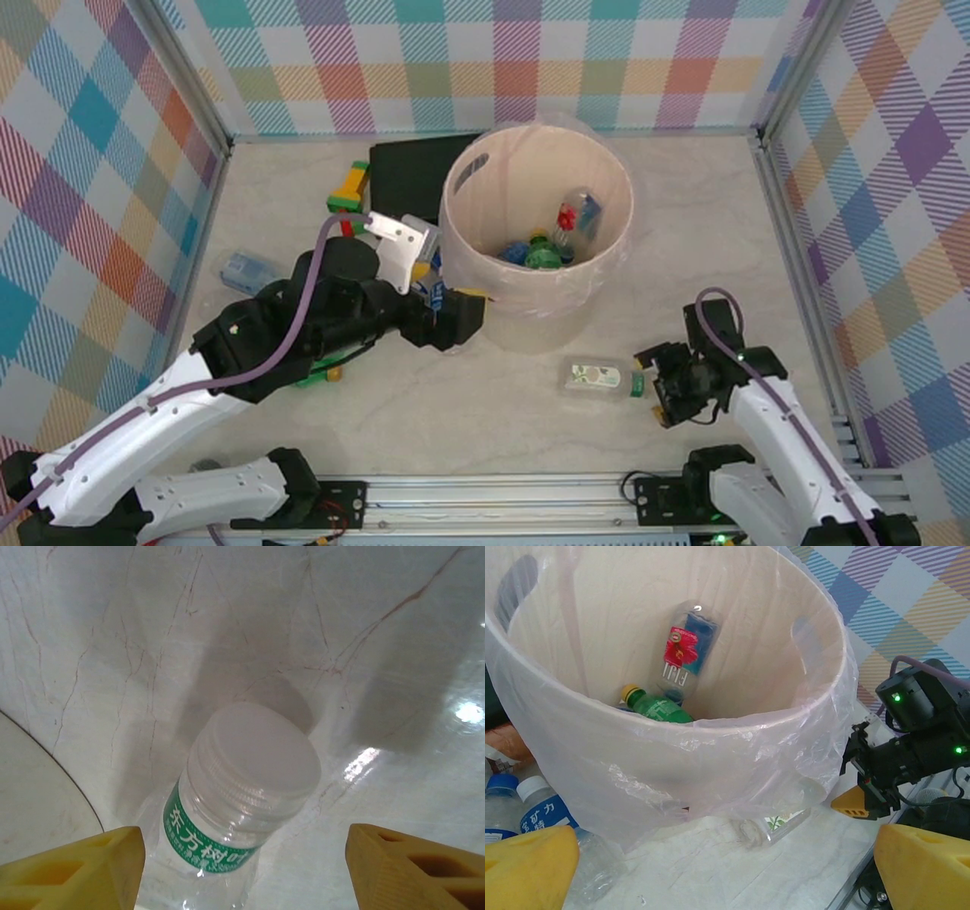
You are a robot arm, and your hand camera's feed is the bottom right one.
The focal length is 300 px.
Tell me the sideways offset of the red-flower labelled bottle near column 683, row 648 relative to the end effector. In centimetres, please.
Approximately 4.7 cm left.
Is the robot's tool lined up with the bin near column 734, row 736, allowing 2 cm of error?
Yes
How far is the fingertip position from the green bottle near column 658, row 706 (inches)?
12.1 in.
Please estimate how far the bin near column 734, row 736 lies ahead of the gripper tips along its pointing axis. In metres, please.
About 0.066 m, forward only.
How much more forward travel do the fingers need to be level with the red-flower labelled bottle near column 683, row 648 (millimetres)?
291 mm along the approach axis.
